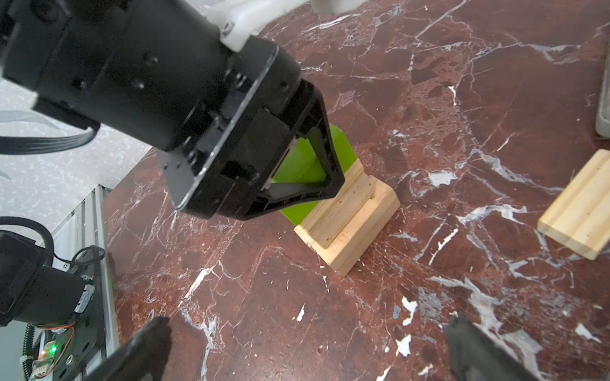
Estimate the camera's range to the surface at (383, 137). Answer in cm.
28.8 centimetres
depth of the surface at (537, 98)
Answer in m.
0.225 metres
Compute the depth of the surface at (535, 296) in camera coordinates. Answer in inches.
6.7 inches
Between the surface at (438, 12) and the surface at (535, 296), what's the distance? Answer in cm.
32.6 centimetres
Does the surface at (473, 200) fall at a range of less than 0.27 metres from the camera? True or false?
True
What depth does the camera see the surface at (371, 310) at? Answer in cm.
21.2 centimetres
